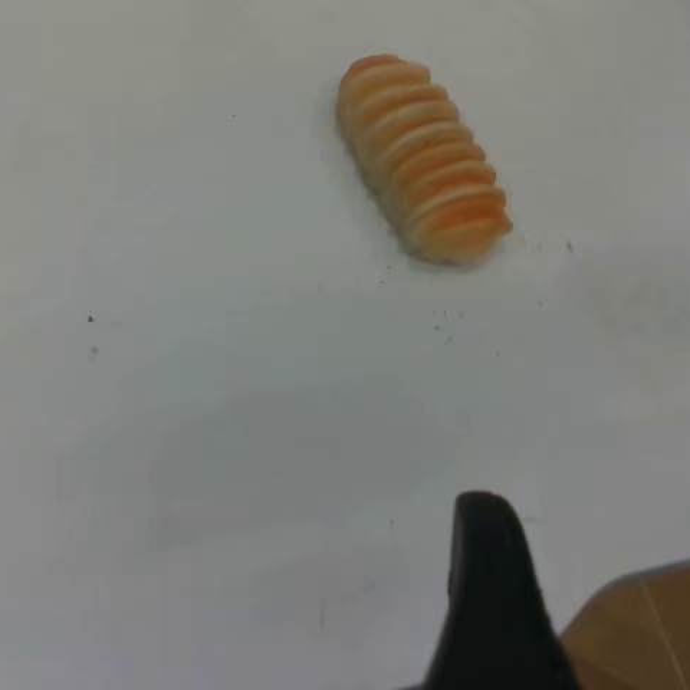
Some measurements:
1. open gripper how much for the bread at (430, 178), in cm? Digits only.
6.3
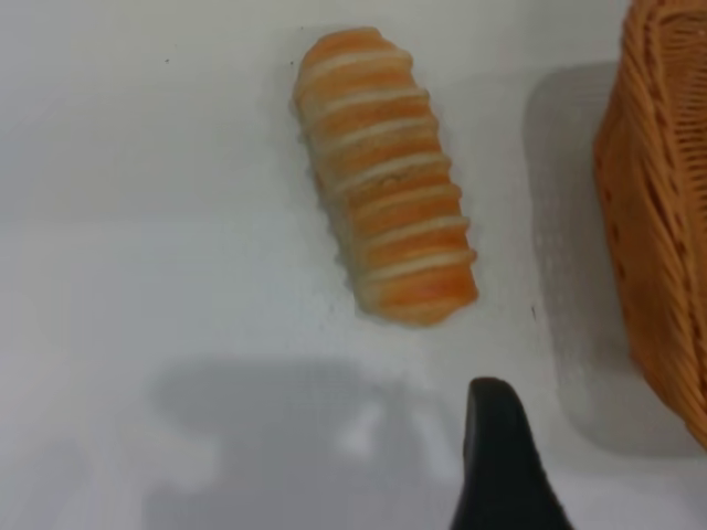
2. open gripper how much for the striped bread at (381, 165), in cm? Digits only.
6.3
